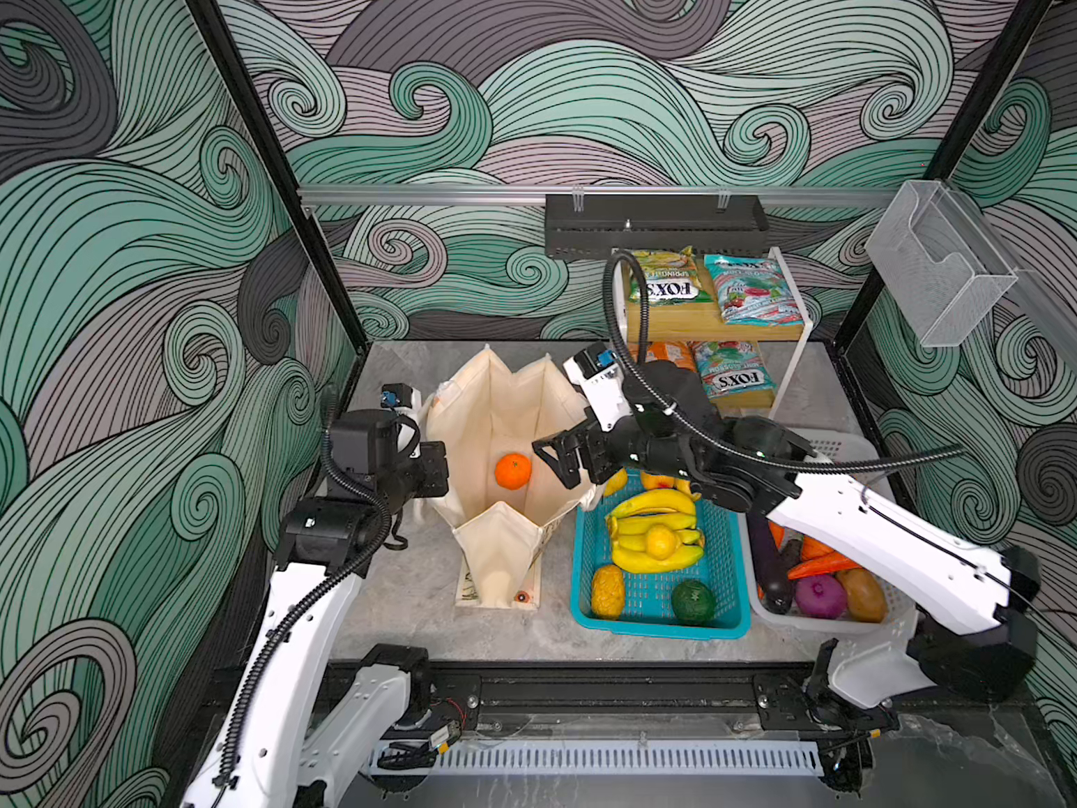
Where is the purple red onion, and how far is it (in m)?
(824, 596), 0.790 m
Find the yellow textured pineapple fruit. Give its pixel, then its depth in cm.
(608, 587), 81.2 cm
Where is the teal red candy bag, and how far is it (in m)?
(755, 292), 0.790 m
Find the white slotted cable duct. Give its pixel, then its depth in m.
(415, 758), 0.733 m
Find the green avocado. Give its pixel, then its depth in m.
(693, 602), 0.792 m
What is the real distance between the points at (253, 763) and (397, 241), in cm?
91.7
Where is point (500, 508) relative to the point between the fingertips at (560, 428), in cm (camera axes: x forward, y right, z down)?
1.0, -7.9, 10.5
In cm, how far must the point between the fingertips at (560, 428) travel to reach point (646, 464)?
15.8
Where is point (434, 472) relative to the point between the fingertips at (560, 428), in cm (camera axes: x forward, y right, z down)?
-1.2, -15.8, 5.5
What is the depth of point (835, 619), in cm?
79.2
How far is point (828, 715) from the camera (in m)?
0.654
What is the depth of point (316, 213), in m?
1.014
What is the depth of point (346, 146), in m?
0.917
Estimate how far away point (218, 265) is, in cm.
79.0
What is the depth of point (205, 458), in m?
0.772
